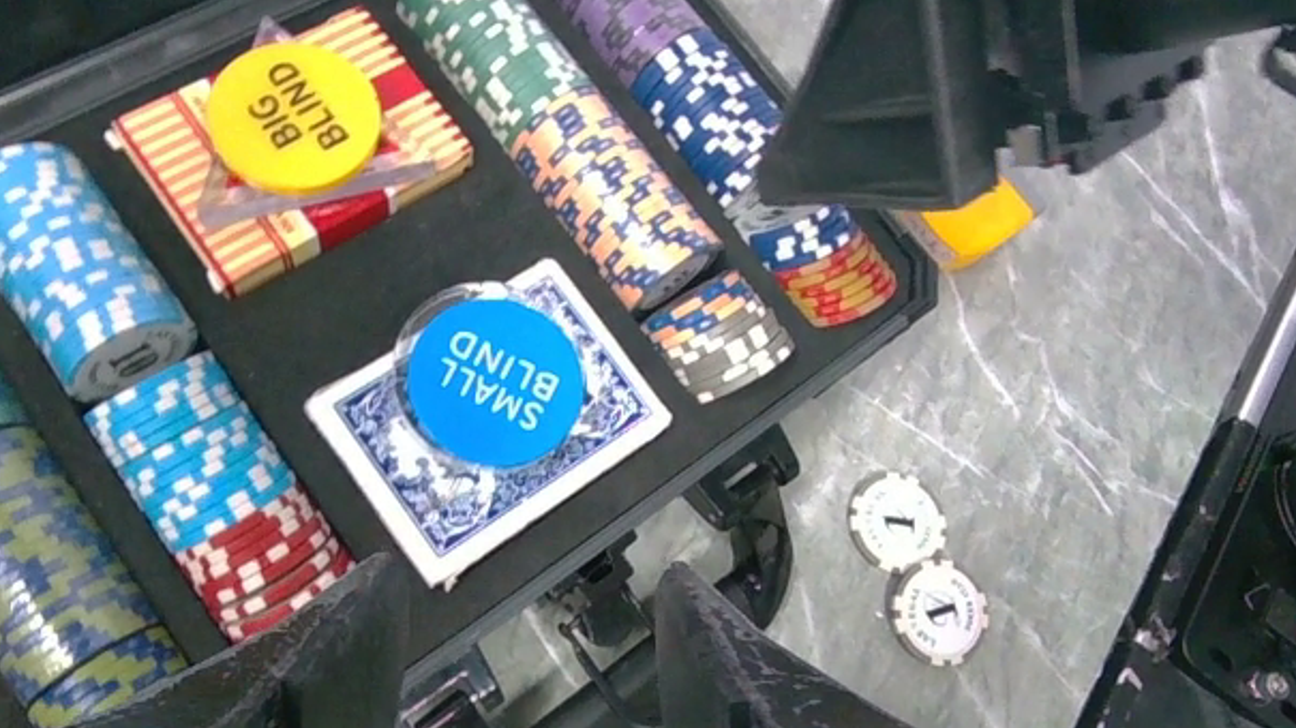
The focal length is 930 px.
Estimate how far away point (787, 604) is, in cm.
34.0
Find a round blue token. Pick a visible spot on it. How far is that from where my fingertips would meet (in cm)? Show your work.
Where the fingertips would meet: pixel (529, 574), depth ≈ 14.9 cm
Round blue token: pixel (491, 362), depth ≈ 26.3 cm
Forward = object depth − fingertip depth = 26.3 − 14.9 = 11.4 cm
Right of the fingertips ≈ -1.5 cm
Down from the fingertips ≈ -4.7 cm
Distance = √(forward² + right² + down²) = √(11.4² + (-1.5)² + (-4.7)²) = 12.4 cm
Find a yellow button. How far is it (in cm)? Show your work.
Pixel: (294, 105)
Opposite edges: (206, 106), (380, 131)
Apparent span = √((380 − 206)² + (131 − 106)²) = 176 px
Physical span ≈ 5.0 cm
Distance from the camera = focal length × physical span / apparent span = 930 × 5.0 / 176 = 26.4 cm
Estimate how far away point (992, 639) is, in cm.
35.2
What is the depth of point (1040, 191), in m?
0.412
